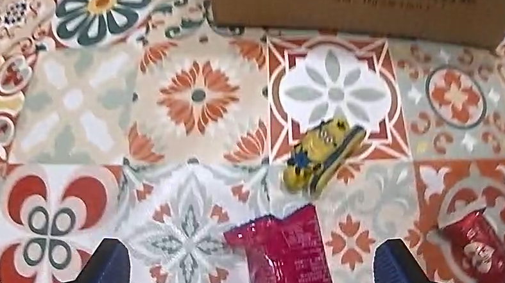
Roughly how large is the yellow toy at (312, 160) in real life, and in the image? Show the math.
Physical size ~ 5.1 cm
Edge pixels: (288, 189), (347, 121)
Apparent size = sqrt((347 - 288)**2 + (189 - 121)**2) = 90 px
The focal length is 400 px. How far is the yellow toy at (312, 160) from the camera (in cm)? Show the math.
Distance from the camera = focal length * physical size / apparent size = 400 * 5.1 / 90 = 22.7 cm
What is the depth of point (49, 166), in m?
0.243
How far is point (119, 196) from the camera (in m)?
0.234
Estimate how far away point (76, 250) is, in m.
0.219
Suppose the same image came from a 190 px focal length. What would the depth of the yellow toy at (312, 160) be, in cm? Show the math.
Distance from the camera = focal length * physical size / apparent size = 190 * 5.1 / 90 = 10.8 cm
